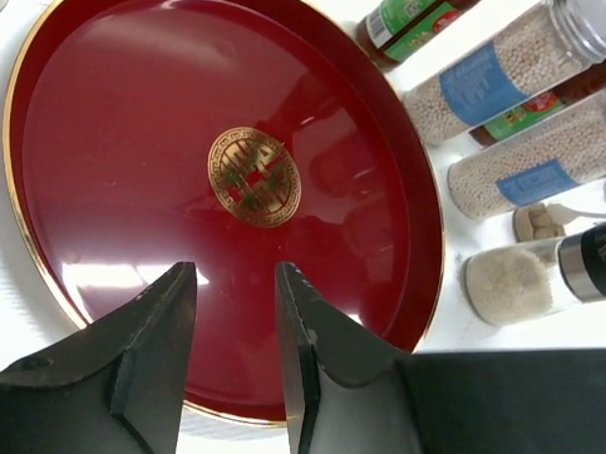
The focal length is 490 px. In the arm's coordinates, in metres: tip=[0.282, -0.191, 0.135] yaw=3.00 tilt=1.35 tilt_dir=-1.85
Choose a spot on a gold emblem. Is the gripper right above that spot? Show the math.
Gold emblem: at (255, 173)
Where the gripper would land: (114, 338)
Error right in the image: about 0.080 m
Error up in the image: about 0.114 m
Image right, in the arm's axes = (cos(yaw), sin(yaw)) = (cos(3.00), sin(3.00)) = (-0.990, 0.141)
Image up, in the arm's axes = (-sin(yaw), cos(yaw)) = (-0.141, -0.990)
Move = error right * image right + error up * image up = 0.080 * (-0.990, 0.141) + 0.114 * (-0.141, -0.990) = (-0.095, -0.102) m
New position = tip + move = (0.282, -0.191) + (-0.095, -0.102) = (0.187, -0.293) m
Distance to move = sqrt((-0.095)^2 + (-0.102)^2) = 0.139 m
Lined up (within 0.02 m)? 0.139 >= 0.02, so no
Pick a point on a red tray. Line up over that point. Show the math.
Red tray: at (108, 100)
Where the gripper would land: (114, 338)
Error right in the image: about -0.020 m
Error up in the image: about 0.134 m
Image right, in the arm's axes = (cos(yaw), sin(yaw)) = (cos(3.00), sin(3.00)) = (-0.990, 0.141)
Image up, in the arm's axes = (-sin(yaw), cos(yaw)) = (-0.141, -0.990)
Move = error right * image right + error up * image up = -0.020 * (-0.990, 0.141) + 0.134 * (-0.141, -0.990) = (0.001, -0.135) m
New position = tip + move = (0.282, -0.191) + (0.001, -0.135) = (0.283, -0.326) m
Distance to move = sqrt(0.001^2 + (-0.135)^2) = 0.135 m
Lined up before moving (within 0.02 m)? 0.135 >= 0.02, so no
